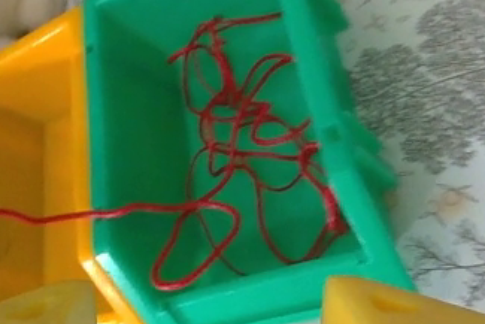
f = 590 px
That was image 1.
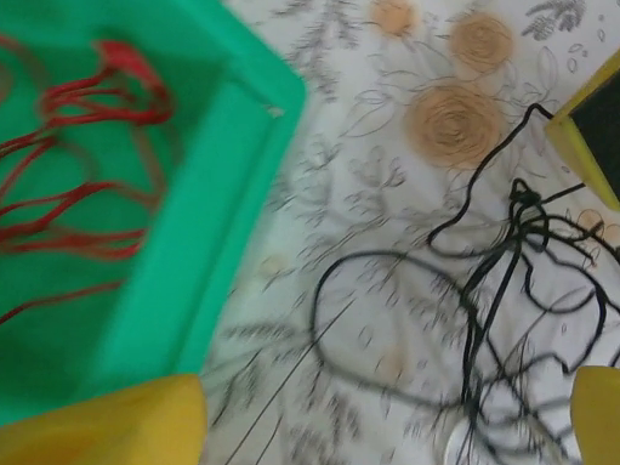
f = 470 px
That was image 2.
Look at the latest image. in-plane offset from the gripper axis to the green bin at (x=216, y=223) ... 5 cm left; 1 cm up
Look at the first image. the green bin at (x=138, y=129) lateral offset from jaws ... 3 cm left
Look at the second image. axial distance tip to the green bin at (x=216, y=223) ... 6 cm
